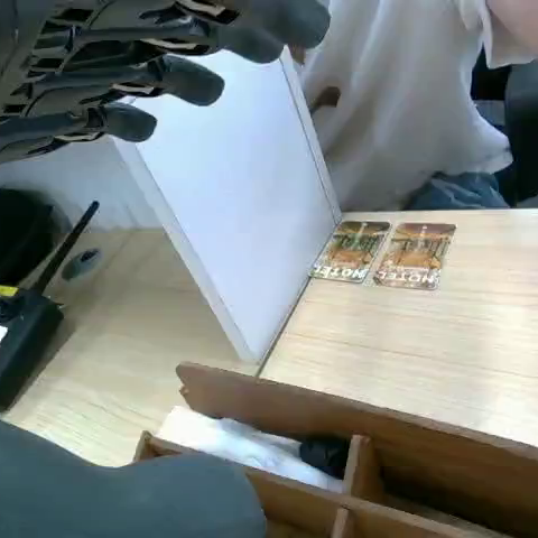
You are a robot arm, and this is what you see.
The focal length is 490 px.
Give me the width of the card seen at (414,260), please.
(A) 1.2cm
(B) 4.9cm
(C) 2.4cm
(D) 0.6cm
(B)
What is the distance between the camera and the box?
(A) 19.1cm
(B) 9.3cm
(A)
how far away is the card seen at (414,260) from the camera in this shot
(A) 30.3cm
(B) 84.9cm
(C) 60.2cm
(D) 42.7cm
(D)
